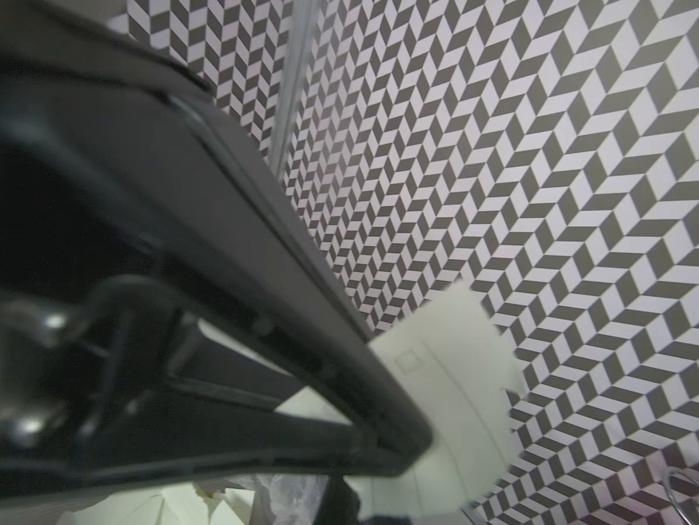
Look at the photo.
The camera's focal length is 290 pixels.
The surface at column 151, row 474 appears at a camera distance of 5.3 cm.
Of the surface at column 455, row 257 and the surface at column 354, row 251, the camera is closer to the surface at column 455, row 257.
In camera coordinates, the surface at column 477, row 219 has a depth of 41.2 cm.
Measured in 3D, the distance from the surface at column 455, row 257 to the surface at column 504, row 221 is 7.8 cm.
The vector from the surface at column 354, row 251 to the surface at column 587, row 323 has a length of 34.7 cm.
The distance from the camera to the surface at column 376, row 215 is 51.5 cm.
